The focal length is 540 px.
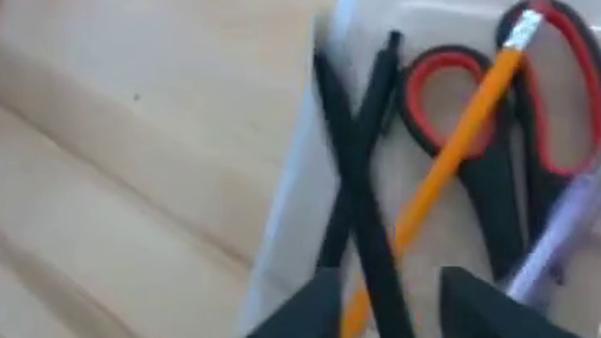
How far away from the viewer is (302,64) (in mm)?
251

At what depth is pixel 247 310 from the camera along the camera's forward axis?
0.238 meters

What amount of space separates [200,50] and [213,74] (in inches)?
0.61

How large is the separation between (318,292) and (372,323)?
5.21 inches

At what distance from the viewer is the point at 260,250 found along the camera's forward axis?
0.790 ft

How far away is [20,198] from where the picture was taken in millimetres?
306

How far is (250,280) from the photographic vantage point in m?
0.240

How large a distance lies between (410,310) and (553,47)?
118mm

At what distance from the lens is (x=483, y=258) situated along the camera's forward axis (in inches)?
7.93

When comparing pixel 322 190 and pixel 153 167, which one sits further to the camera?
pixel 153 167

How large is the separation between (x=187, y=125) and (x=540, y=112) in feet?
0.531

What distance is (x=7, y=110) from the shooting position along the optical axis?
0.324 meters

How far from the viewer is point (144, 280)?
0.263 metres

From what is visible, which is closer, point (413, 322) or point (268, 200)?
point (413, 322)

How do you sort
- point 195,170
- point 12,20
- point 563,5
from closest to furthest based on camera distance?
1. point 563,5
2. point 195,170
3. point 12,20

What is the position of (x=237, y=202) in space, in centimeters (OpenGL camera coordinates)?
(-2.8, -1.6, -25.1)

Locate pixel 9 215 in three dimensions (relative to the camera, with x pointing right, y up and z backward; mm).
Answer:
(-158, -26, -308)

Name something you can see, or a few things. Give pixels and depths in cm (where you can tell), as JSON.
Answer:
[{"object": "purple pen", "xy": [561, 232], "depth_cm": 17.7}, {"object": "orange pencil", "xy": [445, 157], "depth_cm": 19.6}, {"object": "dark pen", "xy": [378, 298]}]
